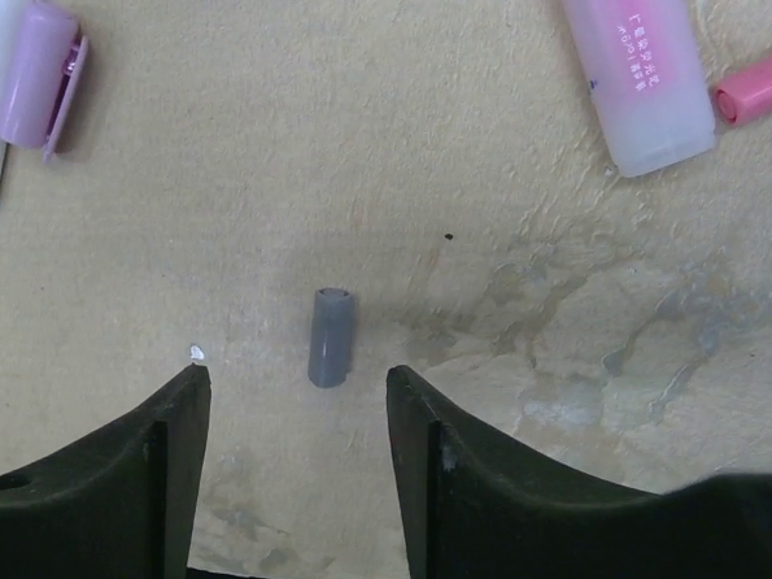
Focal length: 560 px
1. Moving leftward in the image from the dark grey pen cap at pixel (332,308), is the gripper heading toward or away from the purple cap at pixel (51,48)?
Toward.
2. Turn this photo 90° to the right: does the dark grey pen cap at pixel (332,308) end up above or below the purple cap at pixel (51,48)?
Below.
